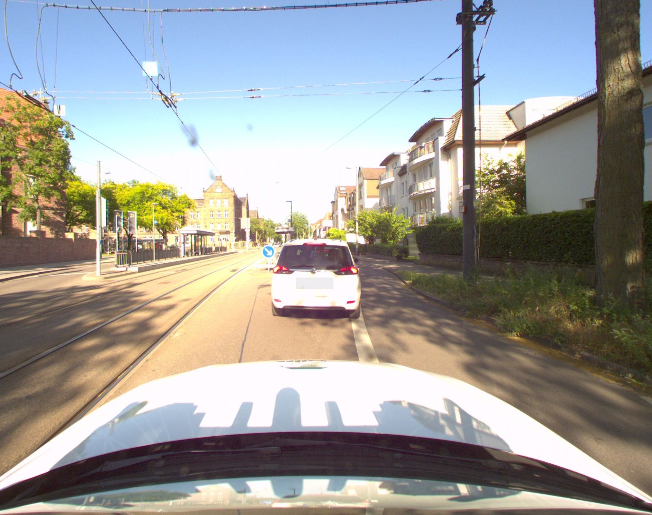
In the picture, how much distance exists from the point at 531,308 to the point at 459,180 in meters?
20.5

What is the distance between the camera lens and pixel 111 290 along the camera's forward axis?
1049 centimetres

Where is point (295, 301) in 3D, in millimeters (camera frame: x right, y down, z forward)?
(-588, 809, 5845)

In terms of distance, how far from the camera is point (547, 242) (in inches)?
412

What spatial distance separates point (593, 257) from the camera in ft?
17.1

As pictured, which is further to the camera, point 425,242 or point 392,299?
point 425,242

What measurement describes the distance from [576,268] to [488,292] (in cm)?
165

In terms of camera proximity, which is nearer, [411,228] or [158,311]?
[158,311]

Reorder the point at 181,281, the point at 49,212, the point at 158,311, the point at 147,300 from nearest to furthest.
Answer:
the point at 158,311 → the point at 147,300 → the point at 181,281 → the point at 49,212

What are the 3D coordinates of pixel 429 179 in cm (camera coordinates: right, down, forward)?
(846, -644, 2665)

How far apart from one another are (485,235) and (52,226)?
44.3 meters

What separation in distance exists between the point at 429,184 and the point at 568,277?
2178 centimetres

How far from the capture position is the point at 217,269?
18.3 metres

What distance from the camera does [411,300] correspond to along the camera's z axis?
8.71 meters

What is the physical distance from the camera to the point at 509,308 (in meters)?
6.03

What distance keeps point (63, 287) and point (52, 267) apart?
13.6 m

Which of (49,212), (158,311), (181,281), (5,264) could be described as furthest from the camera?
(49,212)

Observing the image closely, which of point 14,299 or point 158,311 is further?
point 14,299

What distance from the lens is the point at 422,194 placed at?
27948 mm

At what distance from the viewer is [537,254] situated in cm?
1087

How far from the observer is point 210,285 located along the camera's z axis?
456 inches

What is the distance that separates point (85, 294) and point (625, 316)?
12.9 metres

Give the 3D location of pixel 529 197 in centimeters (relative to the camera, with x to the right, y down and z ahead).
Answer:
(1081, -324, 1779)
